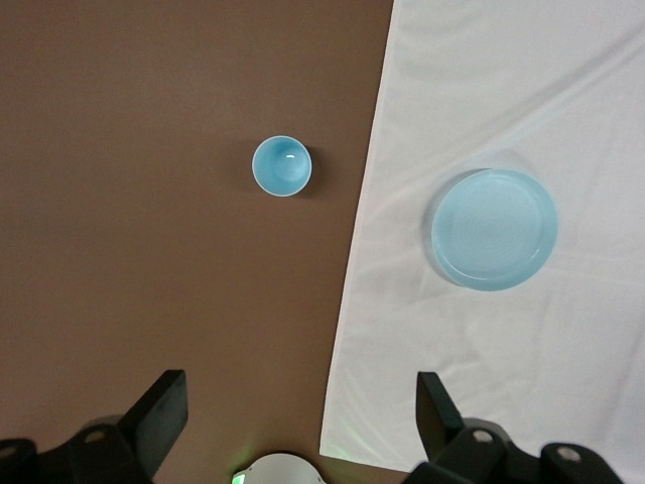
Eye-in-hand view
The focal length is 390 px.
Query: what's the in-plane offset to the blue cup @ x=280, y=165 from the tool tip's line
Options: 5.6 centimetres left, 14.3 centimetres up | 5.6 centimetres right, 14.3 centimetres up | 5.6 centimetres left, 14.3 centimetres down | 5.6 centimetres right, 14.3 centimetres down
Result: 5.6 centimetres left, 14.3 centimetres up
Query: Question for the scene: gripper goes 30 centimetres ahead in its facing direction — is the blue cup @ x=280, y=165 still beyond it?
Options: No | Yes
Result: Yes
